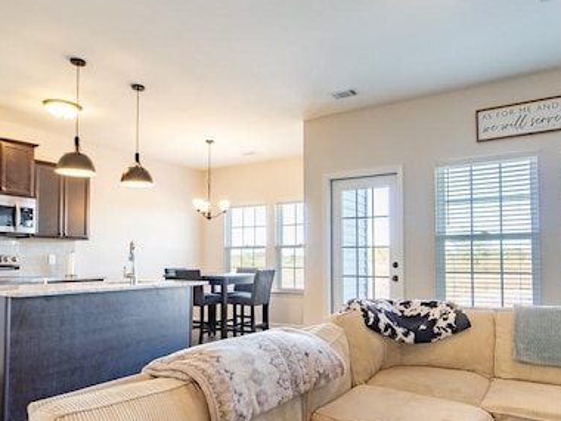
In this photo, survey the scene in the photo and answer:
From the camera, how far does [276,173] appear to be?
716 cm

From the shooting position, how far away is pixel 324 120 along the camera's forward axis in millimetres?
5031

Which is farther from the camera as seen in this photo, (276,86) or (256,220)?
(256,220)

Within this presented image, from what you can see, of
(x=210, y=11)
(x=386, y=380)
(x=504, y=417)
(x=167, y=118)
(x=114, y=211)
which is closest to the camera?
(x=504, y=417)

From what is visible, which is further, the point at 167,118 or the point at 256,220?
the point at 256,220

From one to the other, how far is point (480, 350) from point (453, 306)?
1.11 feet

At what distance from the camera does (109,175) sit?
6.44m

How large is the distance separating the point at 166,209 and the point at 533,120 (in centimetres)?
545

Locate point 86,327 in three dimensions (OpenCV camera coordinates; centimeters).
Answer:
(-156, 95, 349)

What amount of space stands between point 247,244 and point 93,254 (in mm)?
2425

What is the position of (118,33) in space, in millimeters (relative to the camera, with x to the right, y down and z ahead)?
(-1152, -1255, 3274)

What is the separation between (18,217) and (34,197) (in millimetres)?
326

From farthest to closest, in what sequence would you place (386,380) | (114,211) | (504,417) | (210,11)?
1. (114,211)
2. (210,11)
3. (386,380)
4. (504,417)

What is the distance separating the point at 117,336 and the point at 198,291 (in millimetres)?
1974

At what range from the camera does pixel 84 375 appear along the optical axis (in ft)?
11.3

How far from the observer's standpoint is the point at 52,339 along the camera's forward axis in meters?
3.24

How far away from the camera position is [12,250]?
17.3 feet

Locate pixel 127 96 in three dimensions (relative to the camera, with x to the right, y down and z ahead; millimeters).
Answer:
(-1511, -1111, 4481)

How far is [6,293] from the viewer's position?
3.03 m

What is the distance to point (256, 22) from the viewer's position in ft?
10.2

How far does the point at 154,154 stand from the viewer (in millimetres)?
6862

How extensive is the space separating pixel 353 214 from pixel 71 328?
294cm

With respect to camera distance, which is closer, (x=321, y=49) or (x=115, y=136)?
(x=321, y=49)
